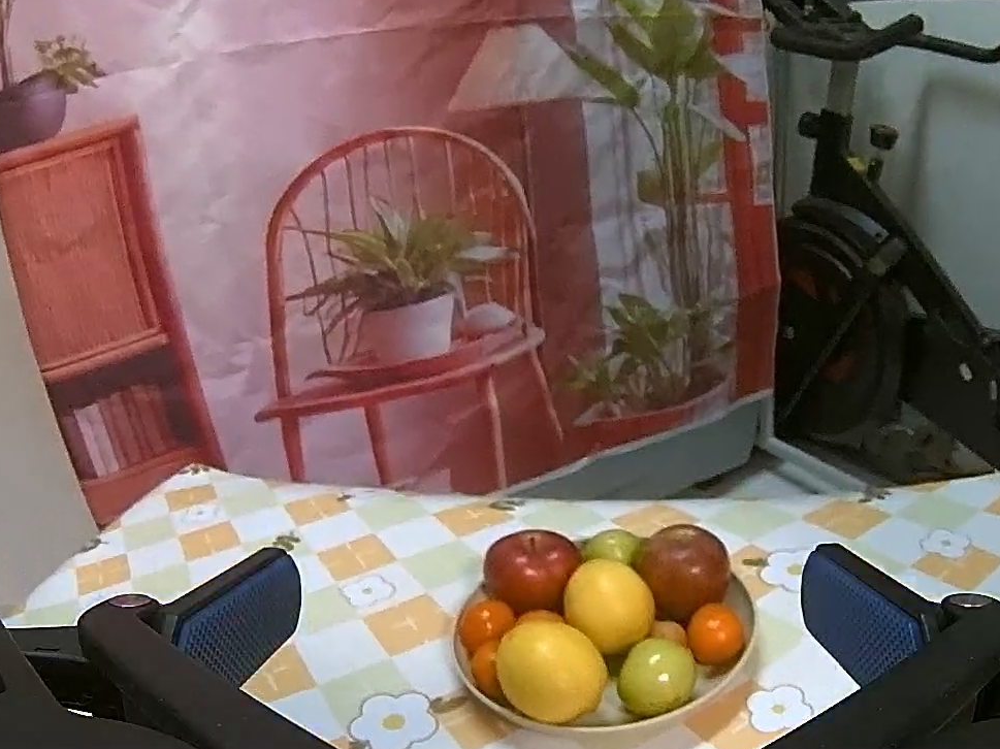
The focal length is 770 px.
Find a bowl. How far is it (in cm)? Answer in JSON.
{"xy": [607, 718], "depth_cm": 42.0}
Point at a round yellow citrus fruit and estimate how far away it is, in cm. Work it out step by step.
Pixel: (549, 672)
Opposite edges: (496, 673), (607, 673)
Span in the image = 607 - 496 = 111 px
Physical span ≈ 6.1 cm
Depth = focal length · physical span / span in the image = 770 · 6.1 / 111 = 42.3 cm
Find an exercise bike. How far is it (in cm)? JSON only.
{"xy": [876, 332], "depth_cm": 134.2}
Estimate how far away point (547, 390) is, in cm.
124.9
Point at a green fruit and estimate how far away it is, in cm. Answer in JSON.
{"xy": [658, 672], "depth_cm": 40.3}
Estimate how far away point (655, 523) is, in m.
0.625
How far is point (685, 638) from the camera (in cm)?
44.7
